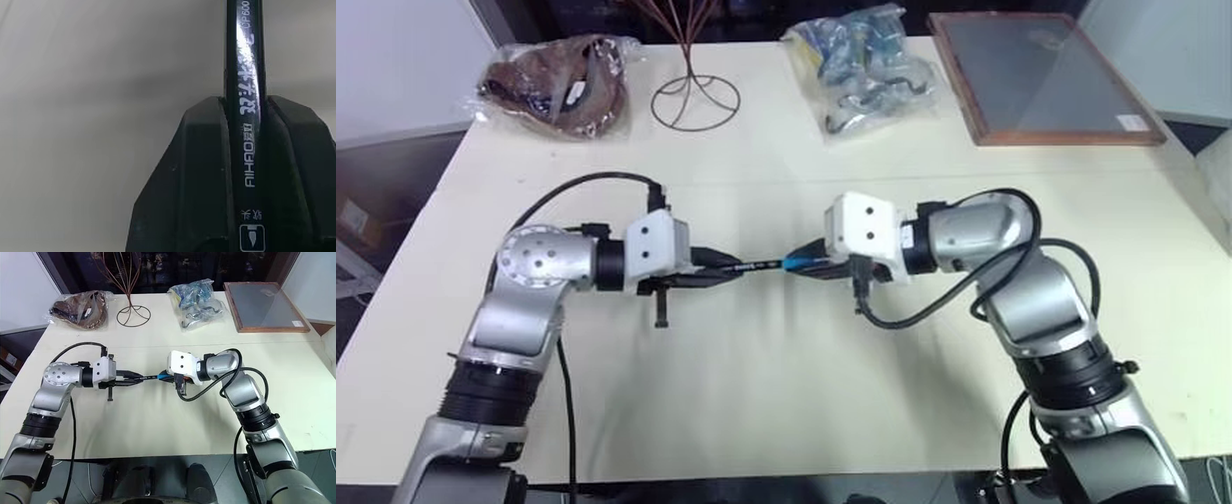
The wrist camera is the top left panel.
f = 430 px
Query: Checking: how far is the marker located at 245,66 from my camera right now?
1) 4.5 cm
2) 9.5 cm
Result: 2) 9.5 cm
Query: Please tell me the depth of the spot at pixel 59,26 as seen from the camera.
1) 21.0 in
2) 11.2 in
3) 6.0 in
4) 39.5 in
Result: 2) 11.2 in
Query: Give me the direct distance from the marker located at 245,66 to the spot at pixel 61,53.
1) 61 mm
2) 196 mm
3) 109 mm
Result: 2) 196 mm
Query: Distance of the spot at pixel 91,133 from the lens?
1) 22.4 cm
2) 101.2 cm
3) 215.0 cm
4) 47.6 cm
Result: 1) 22.4 cm
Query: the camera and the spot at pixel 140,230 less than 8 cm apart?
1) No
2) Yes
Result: 2) Yes
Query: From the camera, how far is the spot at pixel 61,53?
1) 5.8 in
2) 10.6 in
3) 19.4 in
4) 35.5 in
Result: 2) 10.6 in
